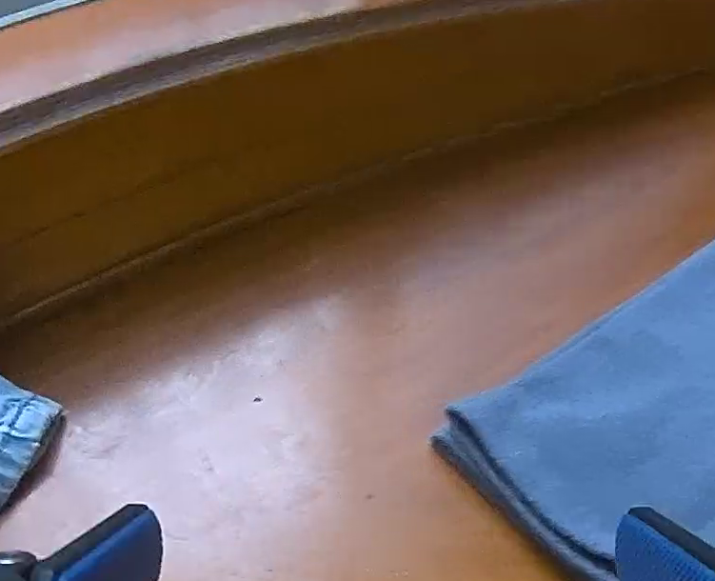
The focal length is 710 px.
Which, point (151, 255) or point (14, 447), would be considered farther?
point (151, 255)

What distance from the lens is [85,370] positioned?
27.4 cm

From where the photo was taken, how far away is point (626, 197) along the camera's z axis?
0.393 m

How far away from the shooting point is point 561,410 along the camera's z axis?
26.4 cm

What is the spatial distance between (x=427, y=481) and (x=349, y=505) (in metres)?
0.030

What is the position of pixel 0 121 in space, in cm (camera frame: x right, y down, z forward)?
(-13.0, -6.3, 23.1)

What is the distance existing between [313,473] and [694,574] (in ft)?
0.571

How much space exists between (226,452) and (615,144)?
0.318m

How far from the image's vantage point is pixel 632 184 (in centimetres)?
40.3

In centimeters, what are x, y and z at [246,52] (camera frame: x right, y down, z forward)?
(-4.6, -9.8, 28.1)

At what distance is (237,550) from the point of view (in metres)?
0.227

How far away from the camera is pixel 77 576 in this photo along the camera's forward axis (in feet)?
0.304

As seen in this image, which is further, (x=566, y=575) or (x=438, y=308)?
(x=438, y=308)

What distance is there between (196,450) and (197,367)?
3.9 centimetres

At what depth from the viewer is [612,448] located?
256 mm

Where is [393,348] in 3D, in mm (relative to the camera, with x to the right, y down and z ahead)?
(15, 24, 296)

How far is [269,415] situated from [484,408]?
8.1cm

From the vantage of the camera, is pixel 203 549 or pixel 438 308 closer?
pixel 203 549

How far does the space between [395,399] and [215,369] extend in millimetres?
73

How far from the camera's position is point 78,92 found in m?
0.246

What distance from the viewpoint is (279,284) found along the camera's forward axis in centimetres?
31.6
